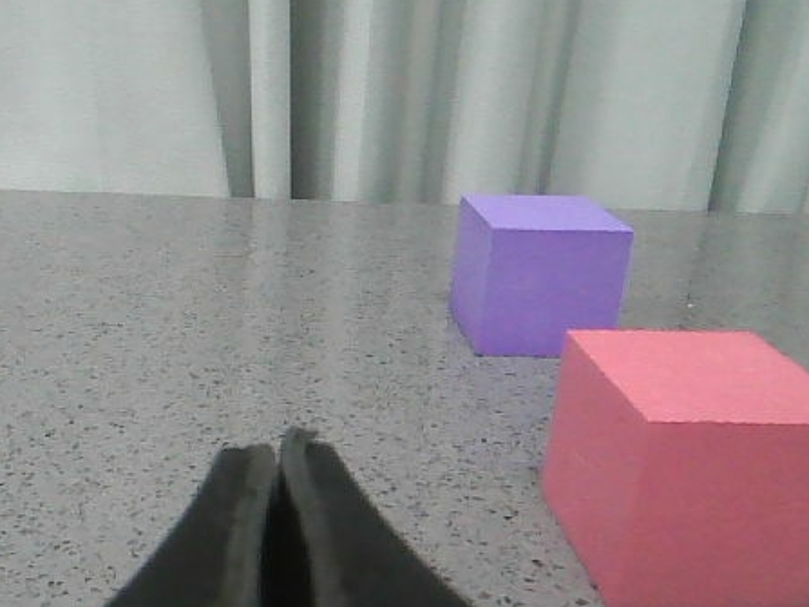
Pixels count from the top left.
Looking at the image, how far left or right of the fingertips is the pinkish-red cube at <695, 477>? -> right 11.0 centimetres
After a 6 centimetres push forward along its pointing axis, is the end effector still shy of the pinkish-red cube at <695, 477>? (Y/N) -> Y
